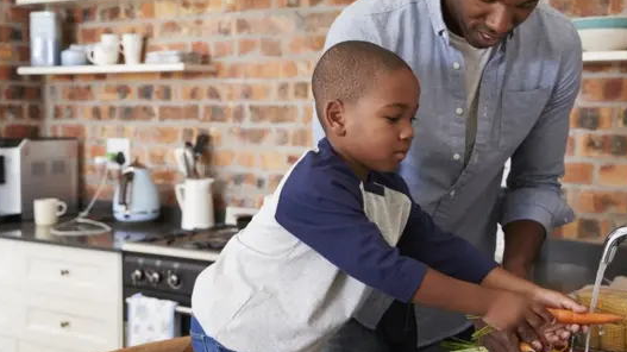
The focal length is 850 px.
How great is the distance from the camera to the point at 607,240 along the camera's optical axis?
4.04ft

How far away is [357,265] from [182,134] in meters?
2.46

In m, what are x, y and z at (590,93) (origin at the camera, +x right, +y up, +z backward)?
(0.84, 0.25, -2.61)

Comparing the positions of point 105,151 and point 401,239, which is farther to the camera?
point 105,151

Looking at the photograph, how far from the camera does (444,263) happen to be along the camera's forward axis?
1.40 meters

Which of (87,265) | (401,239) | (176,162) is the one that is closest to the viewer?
(401,239)

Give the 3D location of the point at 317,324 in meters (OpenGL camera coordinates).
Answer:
(0.01, -0.22, -1.29)

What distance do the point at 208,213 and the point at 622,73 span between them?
1.59 m

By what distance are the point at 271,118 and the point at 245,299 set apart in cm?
200

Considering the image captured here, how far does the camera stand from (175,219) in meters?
3.51

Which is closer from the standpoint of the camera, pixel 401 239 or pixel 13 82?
pixel 401 239

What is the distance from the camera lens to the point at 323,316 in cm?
129

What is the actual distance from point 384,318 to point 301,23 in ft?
6.02

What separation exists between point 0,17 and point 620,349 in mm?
3079

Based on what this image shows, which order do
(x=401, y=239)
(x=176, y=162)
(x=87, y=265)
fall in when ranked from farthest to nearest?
(x=176, y=162), (x=87, y=265), (x=401, y=239)

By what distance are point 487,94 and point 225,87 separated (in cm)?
197

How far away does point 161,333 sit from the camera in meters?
2.79

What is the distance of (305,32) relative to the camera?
316 cm

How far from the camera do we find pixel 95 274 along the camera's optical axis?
9.75 feet

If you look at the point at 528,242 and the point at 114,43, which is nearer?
the point at 528,242

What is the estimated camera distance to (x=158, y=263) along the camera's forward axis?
282 cm

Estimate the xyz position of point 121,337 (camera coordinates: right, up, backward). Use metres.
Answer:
(-0.66, -0.55, -2.91)

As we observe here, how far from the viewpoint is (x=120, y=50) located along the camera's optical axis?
357cm
